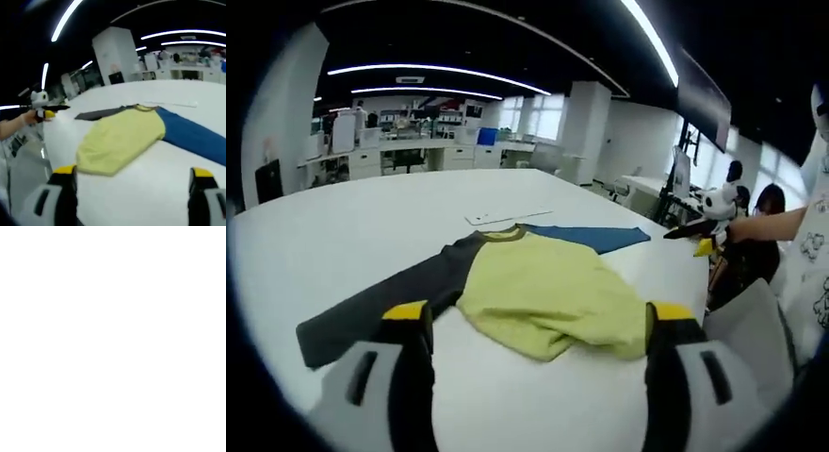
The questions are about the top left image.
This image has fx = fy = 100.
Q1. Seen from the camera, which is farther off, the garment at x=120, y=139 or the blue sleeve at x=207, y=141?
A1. The garment.

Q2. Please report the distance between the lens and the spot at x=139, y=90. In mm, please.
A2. 811 mm.

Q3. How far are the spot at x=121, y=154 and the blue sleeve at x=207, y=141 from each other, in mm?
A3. 258 mm.

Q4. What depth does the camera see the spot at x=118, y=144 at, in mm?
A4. 302 mm.

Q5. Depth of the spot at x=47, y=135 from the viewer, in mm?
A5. 631 mm.

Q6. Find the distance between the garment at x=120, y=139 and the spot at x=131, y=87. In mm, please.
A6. 752 mm.

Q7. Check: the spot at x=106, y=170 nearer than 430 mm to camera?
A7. Yes.

